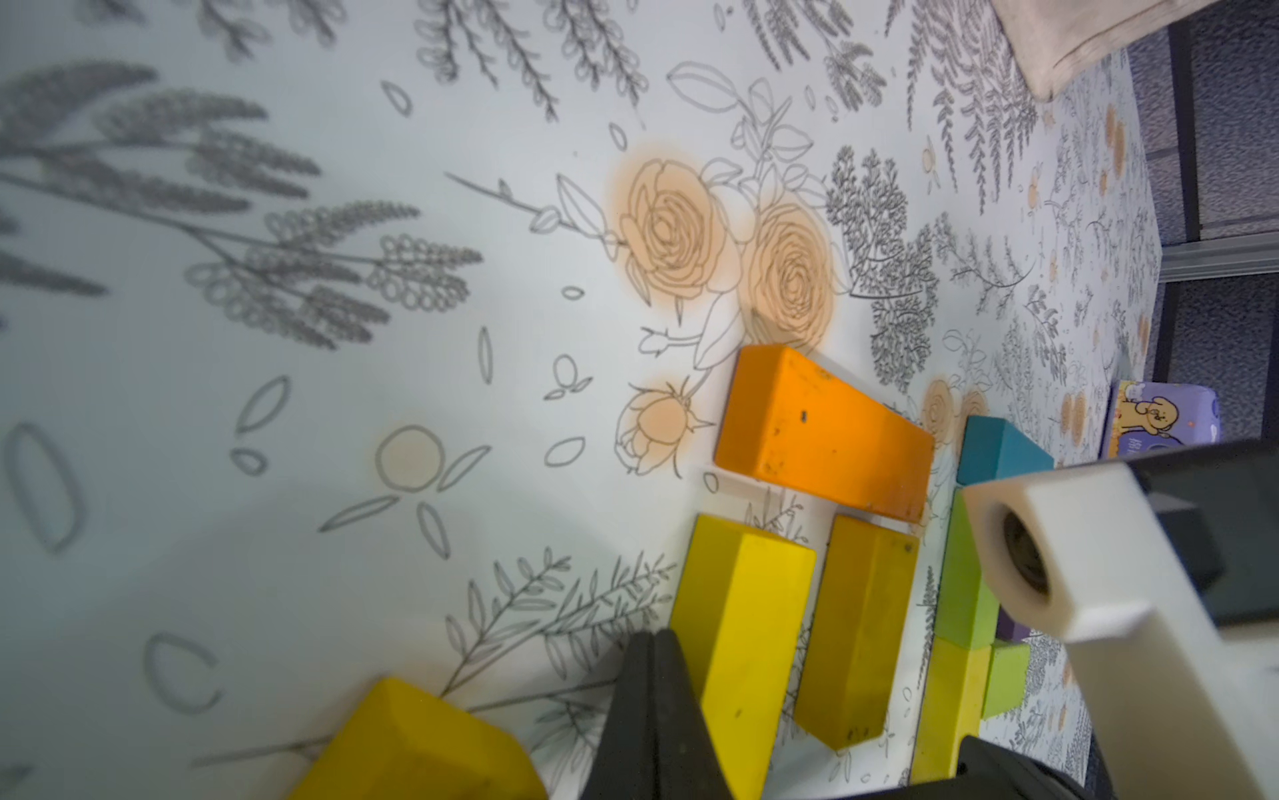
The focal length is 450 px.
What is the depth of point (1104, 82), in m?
0.310
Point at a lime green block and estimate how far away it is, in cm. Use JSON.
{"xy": [1010, 657], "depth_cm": 21.7}
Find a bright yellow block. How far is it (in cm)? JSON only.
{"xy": [863, 595], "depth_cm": 13.1}
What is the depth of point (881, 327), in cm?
15.1
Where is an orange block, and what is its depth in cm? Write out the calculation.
Pixel: (810, 437)
Edge pixels: (813, 493), (845, 383)
Apparent size = sqrt((845 - 813)^2 + (493 - 383)^2) = 115 px
Real size: about 2.7 cm
Distance from the camera = focal length * real size / apparent size = 450 * 2.7 / 115 = 10.6 cm
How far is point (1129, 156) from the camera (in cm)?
37.9
